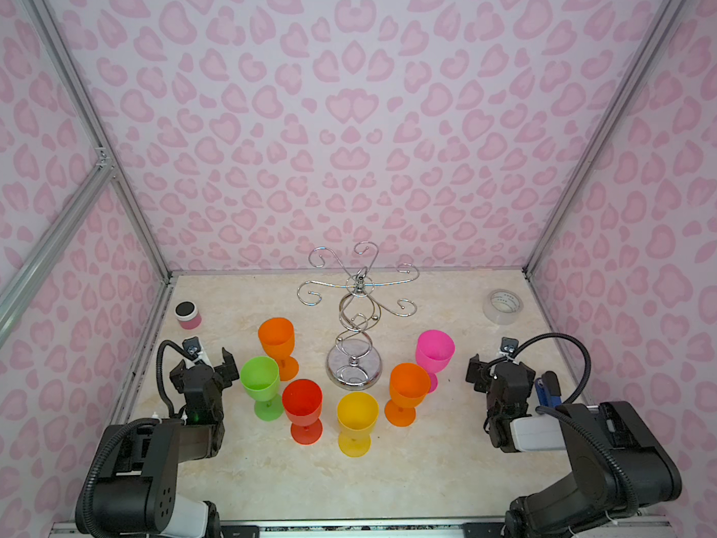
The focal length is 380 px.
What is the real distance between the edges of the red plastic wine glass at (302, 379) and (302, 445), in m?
0.193
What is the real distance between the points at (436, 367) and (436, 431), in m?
0.154
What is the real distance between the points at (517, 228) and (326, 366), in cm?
71.3
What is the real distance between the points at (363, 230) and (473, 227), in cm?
33.1
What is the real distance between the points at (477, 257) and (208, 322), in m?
0.865
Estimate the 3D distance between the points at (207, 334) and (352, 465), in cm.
53.2
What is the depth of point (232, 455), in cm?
86.7
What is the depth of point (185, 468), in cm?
84.7
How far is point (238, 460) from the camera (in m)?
0.866
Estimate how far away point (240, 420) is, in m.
0.923
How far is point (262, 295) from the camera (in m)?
1.181
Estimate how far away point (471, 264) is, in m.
1.260
